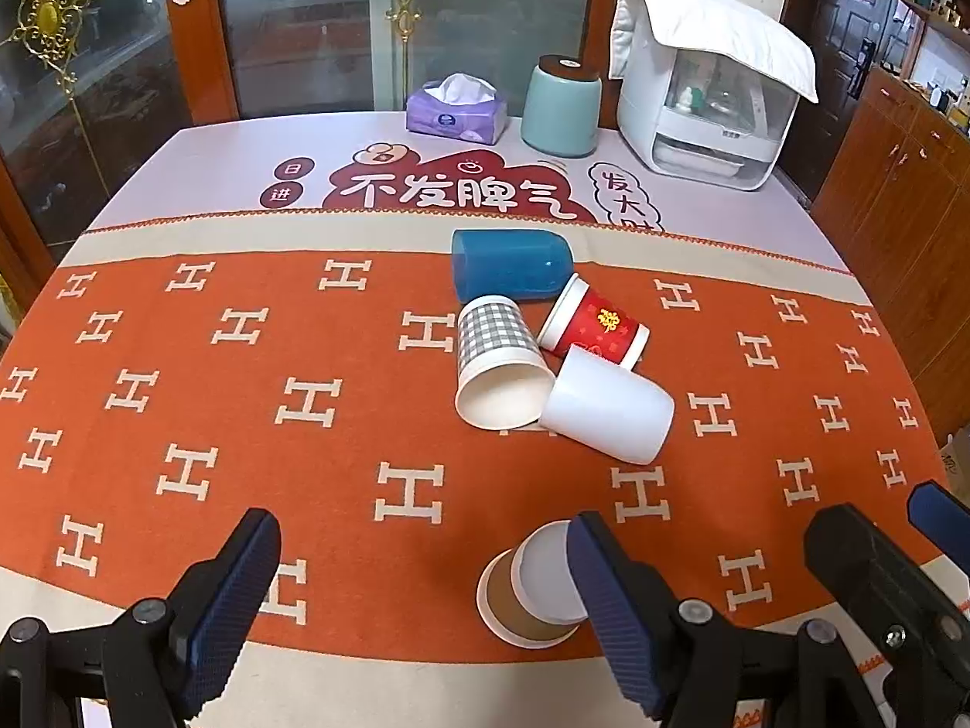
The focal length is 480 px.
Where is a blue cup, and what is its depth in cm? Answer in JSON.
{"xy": [510, 263], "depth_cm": 49.8}
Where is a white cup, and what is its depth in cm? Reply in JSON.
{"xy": [607, 405], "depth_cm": 39.2}
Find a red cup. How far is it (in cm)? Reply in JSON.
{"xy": [592, 328], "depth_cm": 42.9}
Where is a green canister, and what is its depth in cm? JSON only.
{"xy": [561, 104], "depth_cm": 72.1}
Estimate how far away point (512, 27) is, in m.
0.81
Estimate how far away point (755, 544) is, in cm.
40.9
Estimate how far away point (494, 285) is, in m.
0.52
